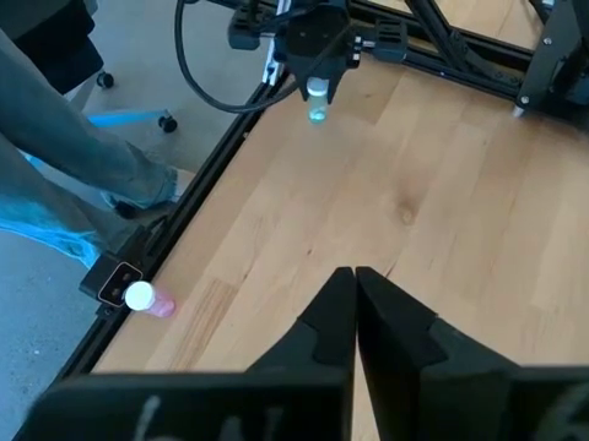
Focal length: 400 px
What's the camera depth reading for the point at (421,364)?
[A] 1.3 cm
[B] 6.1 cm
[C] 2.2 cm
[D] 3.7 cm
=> [B] 6.1 cm
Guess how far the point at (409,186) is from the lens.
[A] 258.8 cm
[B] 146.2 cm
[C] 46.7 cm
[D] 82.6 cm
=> [C] 46.7 cm
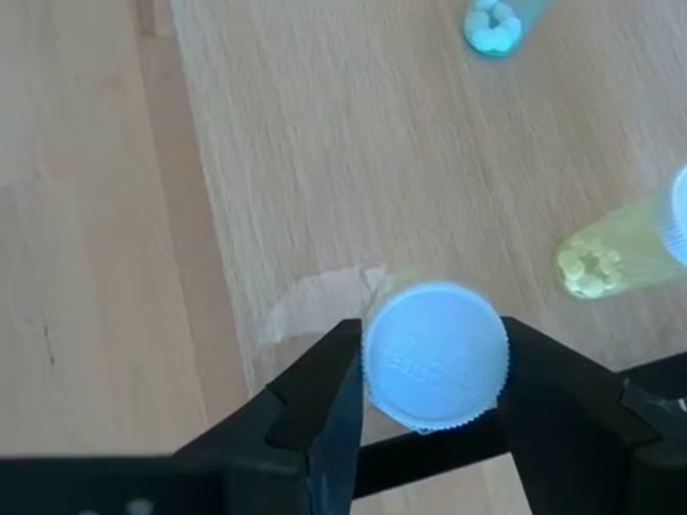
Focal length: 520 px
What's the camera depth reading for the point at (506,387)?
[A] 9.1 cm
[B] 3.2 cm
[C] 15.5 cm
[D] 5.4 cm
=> [A] 9.1 cm
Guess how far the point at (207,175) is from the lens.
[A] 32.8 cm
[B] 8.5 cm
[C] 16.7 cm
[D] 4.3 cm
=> [C] 16.7 cm
